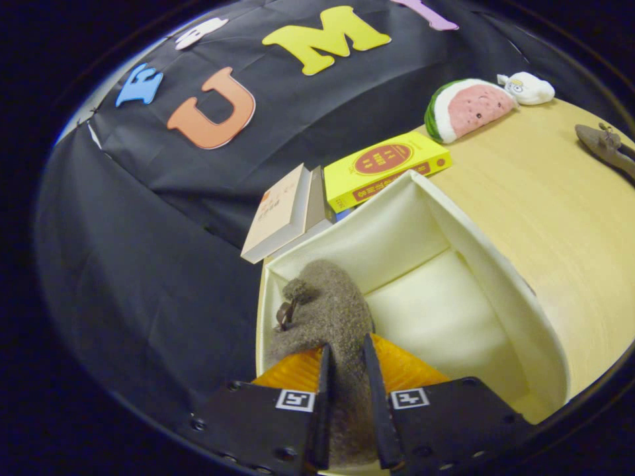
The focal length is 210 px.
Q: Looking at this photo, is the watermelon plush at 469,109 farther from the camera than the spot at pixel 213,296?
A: no
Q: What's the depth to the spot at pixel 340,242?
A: 21.8 centimeters
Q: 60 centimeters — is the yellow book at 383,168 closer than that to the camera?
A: yes
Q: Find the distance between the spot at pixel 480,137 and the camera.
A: 34.3 centimeters
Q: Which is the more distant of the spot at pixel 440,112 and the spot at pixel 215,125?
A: the spot at pixel 215,125
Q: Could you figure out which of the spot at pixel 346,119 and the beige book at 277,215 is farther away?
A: the spot at pixel 346,119
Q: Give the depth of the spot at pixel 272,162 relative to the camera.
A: 72.8 centimeters
